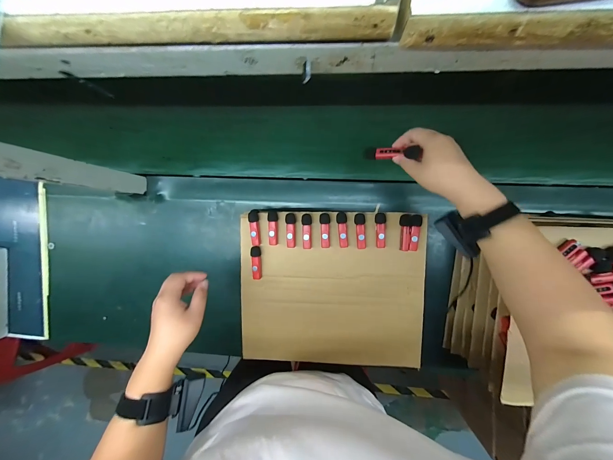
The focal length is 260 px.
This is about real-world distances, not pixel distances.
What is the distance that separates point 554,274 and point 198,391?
18.51 inches

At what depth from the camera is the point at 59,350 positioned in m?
1.26

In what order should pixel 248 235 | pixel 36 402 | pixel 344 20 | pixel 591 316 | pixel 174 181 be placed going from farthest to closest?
pixel 36 402 > pixel 174 181 > pixel 248 235 > pixel 591 316 > pixel 344 20

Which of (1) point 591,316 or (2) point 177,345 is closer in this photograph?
(1) point 591,316

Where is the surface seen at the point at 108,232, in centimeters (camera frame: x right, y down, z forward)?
(-47.0, 0.7, 62.1)

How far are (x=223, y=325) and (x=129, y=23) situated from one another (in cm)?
58.9

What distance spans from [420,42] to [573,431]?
0.30 meters

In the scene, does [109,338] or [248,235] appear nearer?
[248,235]

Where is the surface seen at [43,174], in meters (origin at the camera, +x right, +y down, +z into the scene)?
(-0.377, -0.080, 0.374)

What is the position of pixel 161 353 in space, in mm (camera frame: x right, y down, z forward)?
(-195, 167, 352)

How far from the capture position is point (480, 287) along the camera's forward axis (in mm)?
479

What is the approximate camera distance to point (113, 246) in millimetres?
632

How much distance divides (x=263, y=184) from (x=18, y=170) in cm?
36.3

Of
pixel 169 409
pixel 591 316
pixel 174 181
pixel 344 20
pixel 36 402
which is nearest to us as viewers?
pixel 344 20

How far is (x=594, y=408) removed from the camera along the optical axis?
0.20m

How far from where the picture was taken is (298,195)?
0.58m

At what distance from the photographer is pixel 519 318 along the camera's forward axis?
309 millimetres

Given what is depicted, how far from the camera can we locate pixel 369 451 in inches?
8.72

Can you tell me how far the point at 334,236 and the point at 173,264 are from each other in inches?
15.69

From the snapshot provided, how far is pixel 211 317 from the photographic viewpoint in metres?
0.60

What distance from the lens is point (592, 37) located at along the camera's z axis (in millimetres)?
111

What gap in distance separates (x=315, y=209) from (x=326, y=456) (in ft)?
1.40

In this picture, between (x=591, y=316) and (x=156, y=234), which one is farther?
(x=156, y=234)
